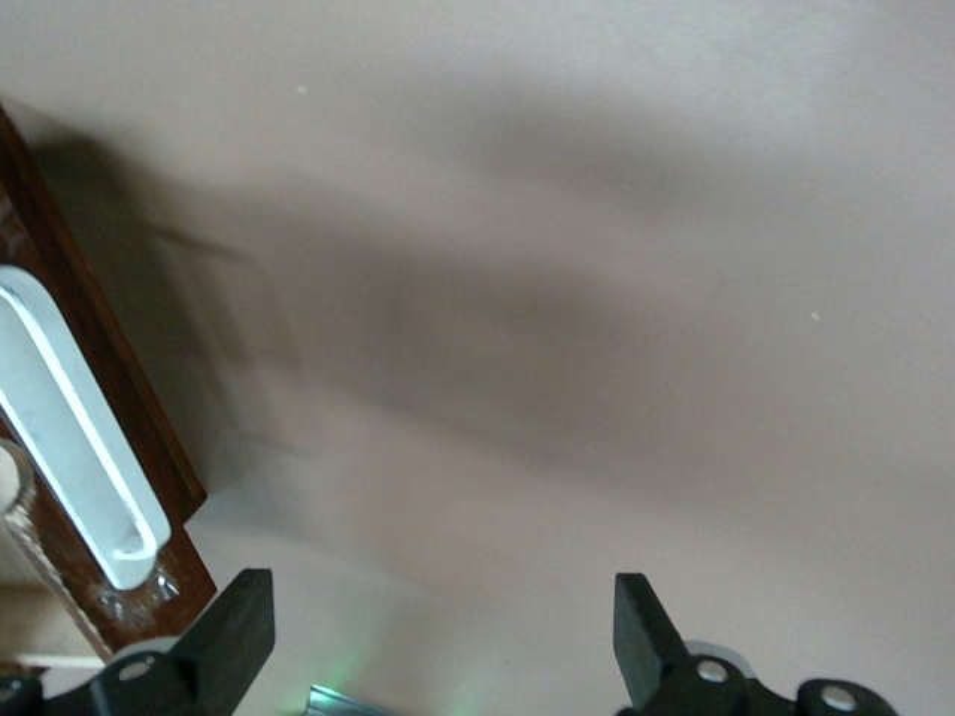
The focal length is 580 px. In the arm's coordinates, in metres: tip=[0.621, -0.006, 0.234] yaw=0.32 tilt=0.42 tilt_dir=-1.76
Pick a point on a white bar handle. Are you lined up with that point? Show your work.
White bar handle: at (67, 425)
Going straight down, the gripper lands at: (539, 260)
Offset right in the image ≈ -0.225 m
Offset up in the image ≈ -0.050 m
Image right, in the arm's axes = (cos(yaw), sin(yaw)) = (cos(0.32), sin(0.32)) = (0.949, 0.315)
Image up, in the arm's axes = (-sin(yaw), cos(yaw)) = (-0.315, 0.949)
Move = offset right * image right + offset up * image up = -0.225 * (0.949, 0.315) + (-0.050) * (-0.315, 0.949) = (-0.198, -0.118) m
Target = tip + move = (0.621, -0.006) + (-0.198, -0.118) = (0.423, -0.124) m
Distance to move = sqrt((-0.198)^2 + (-0.118)^2) = 0.230 m
Lined up (within 0.02 m)? 0.230 >= 0.02, so no
